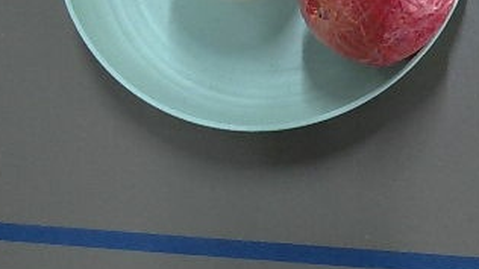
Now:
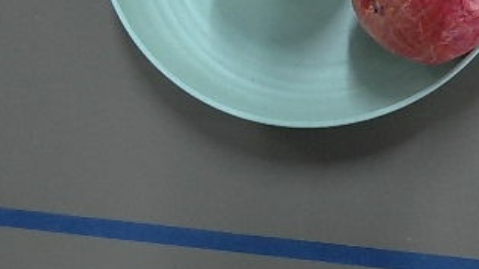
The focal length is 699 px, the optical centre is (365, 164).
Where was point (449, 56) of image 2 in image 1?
[394, 58]
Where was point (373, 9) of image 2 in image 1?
[318, 15]
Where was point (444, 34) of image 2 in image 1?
[386, 36]
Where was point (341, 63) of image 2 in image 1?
[297, 68]
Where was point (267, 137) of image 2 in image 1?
[227, 143]
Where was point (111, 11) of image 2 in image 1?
[73, 26]
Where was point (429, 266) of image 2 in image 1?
[387, 262]
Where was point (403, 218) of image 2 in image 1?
[361, 216]
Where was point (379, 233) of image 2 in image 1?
[338, 231]
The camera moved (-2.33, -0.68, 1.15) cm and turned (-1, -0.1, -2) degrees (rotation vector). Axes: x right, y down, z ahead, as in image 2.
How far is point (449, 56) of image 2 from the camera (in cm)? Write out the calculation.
Match in image 1: (394, 58)
Lens distortion: small
Corrected for the turn = (394, 58) rotated by (1, 0.1, 2) degrees = (399, 47)
Shift in x = 399 - 449 = -50 px
Pixels from centre = 399 - 365 = 34 px
Depth = (focal length · move right - pixels from centre · move ahead) / shift = (699 · (-2.33) - 34 · 1.15) / (-50) = (-1628.67 - 39.1) / (-50) = -1667.77 / (-50) = 33.4 cm
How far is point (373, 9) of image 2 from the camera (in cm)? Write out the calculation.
Match in image 1: (318, 15)
Lens distortion: small
Corrected for the turn = (318, 15) rotated by (1, 0.1, 2) degrees = (325, 1)
Shift in x = 325 - 373 = -48 px
Pixels from centre = 325 - 365 = -40 px
Depth = (focal length · move right - pixels from centre · move ahead) / shift = (699 · (-2.33) - (-40) · 1.15) / (-48) = (-1628.67 - (-46)) / (-48) = -1582.67 / (-48) = 33.0 cm
